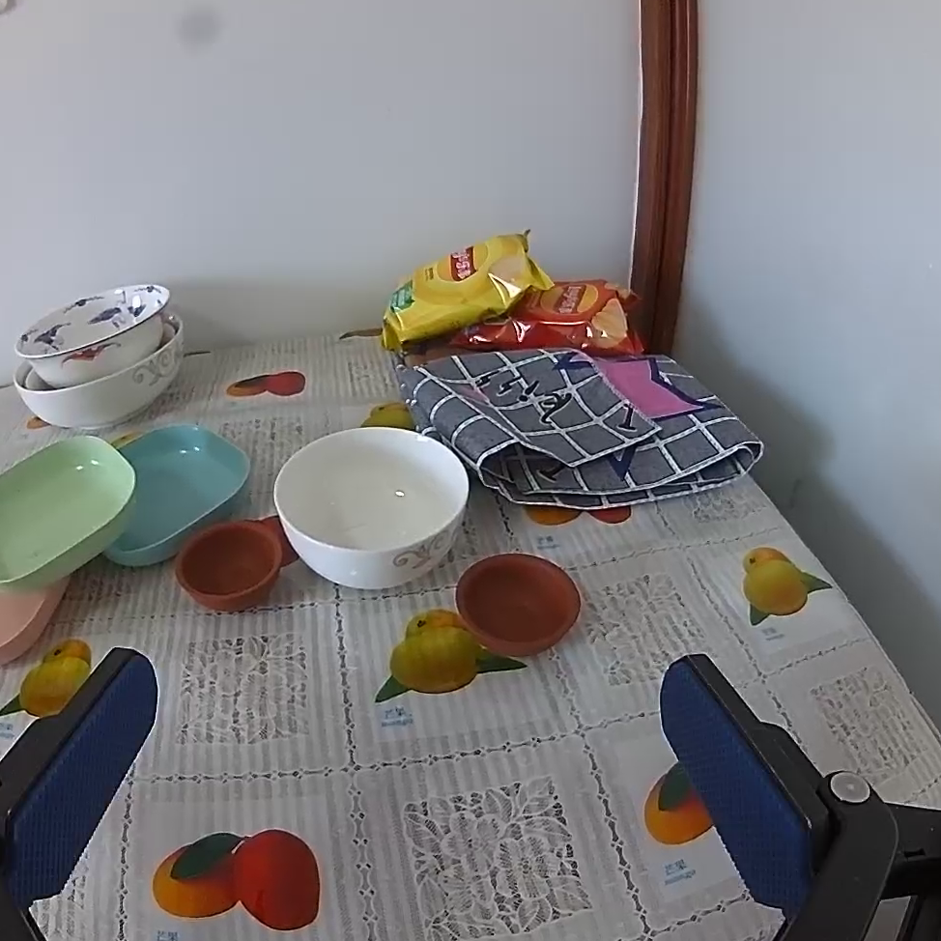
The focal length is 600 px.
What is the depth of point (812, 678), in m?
0.295
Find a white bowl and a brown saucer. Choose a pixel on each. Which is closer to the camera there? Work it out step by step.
White bowl: at (368, 504), depth ≈ 42.0 cm
Brown saucer: at (519, 605), depth ≈ 34.9 cm
Depths: 34.9 < 42.0
Closer to the camera: brown saucer
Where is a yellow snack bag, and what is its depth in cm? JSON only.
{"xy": [470, 287], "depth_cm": 57.2}
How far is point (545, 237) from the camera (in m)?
0.697
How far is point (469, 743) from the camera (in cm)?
29.1
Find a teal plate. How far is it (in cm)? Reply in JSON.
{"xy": [191, 474], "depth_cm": 47.2}
